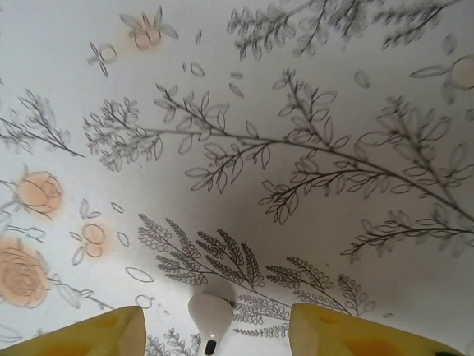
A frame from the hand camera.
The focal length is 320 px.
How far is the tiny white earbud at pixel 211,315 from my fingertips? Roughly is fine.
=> 2cm
